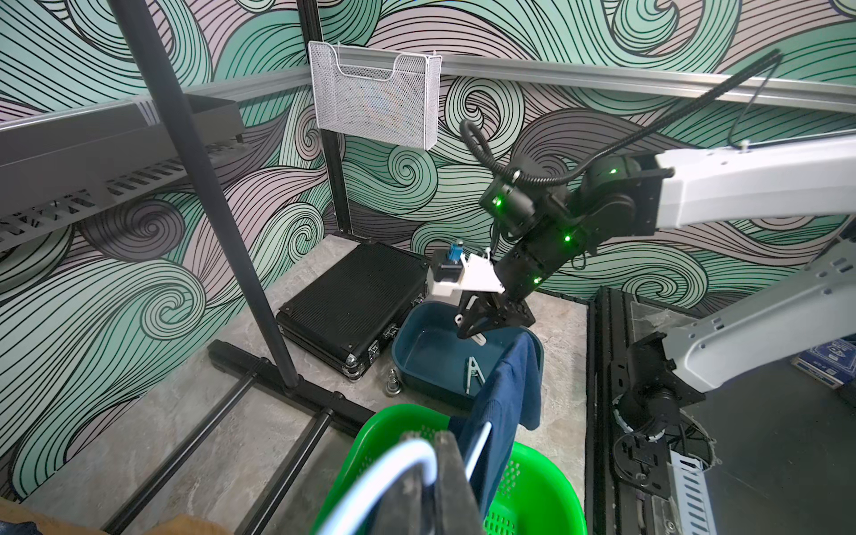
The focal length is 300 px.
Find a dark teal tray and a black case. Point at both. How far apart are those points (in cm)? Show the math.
Dark teal tray: at (429, 351), depth ≈ 57.5 cm
Black case: at (343, 318), depth ≈ 55.9 cm
Offset across the image ≈ 17.2 cm
Depth offset = 57.5 − 55.9 = 1.6 cm
Straight-line distance = √(offset across the image² + depth offset²) = √(17.2² + 1.6²) = 17.3 cm
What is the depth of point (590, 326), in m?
0.631
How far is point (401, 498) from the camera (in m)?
0.066
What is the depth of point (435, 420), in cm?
39.1
